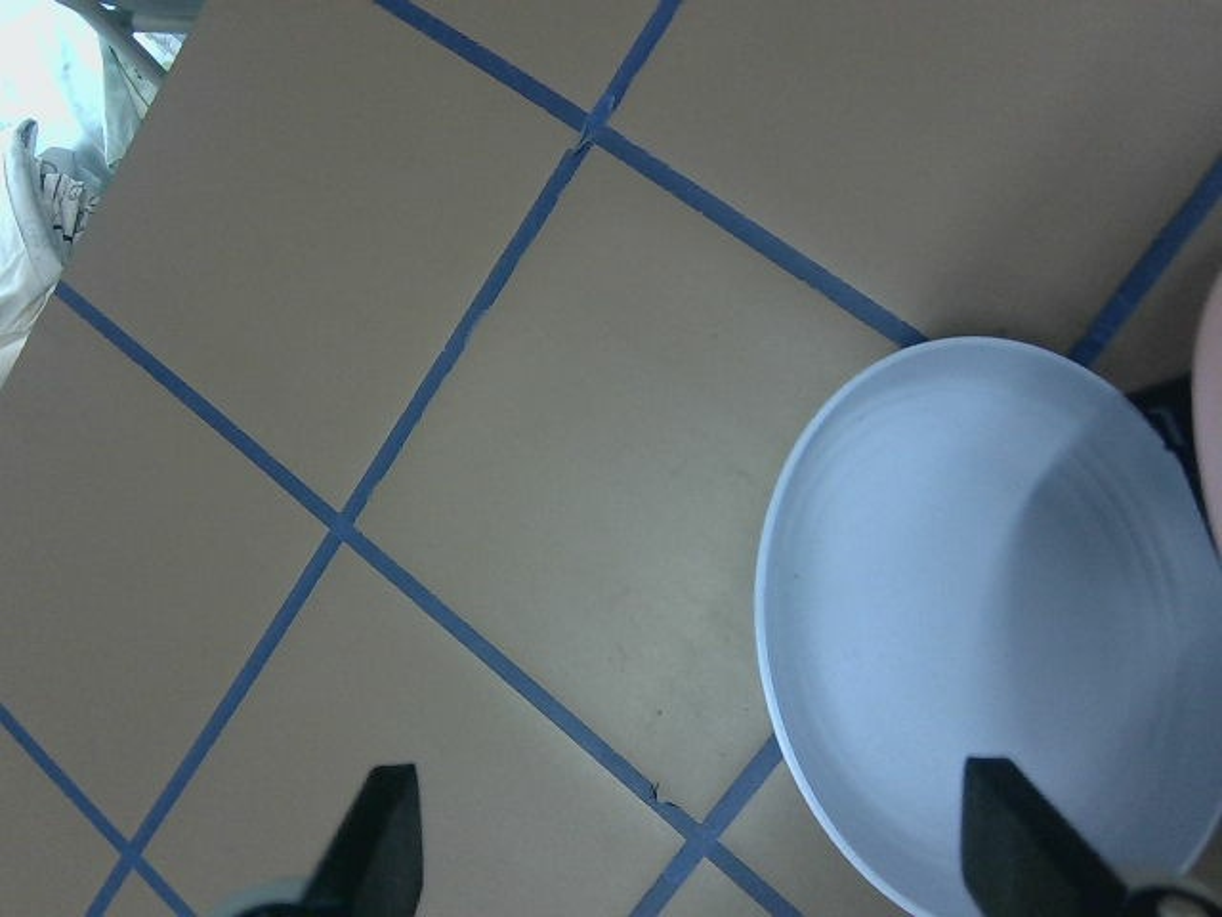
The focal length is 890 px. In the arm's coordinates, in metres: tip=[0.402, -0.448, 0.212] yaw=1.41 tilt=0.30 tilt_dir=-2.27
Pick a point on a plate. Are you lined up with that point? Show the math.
Plate: at (990, 577)
Going straight down, the gripper lands at: (772, 634)
Gap right in the picture ≈ 0.080 m
Gap up in the picture ≈ 0.016 m
Picture right, in the arm's axes = (cos(yaw), sin(yaw)) = (cos(1.41), sin(1.41)) = (0.160, 0.987)
Picture up, in the arm's axes = (-sin(yaw), cos(yaw)) = (-0.987, 0.160)
Move = gap right * picture right + gap up * picture up = 0.080 * (0.160, 0.987) + 0.016 * (-0.987, 0.160) = (-0.003, 0.082) m
New position = tip + move = (0.402, -0.448) + (-0.003, 0.082) = (0.399, -0.366) m
Distance to move = sqrt((-0.003)^2 + 0.082^2) = 0.082 m
Lined up (within 0.02 m)? 0.082 >= 0.02, so no
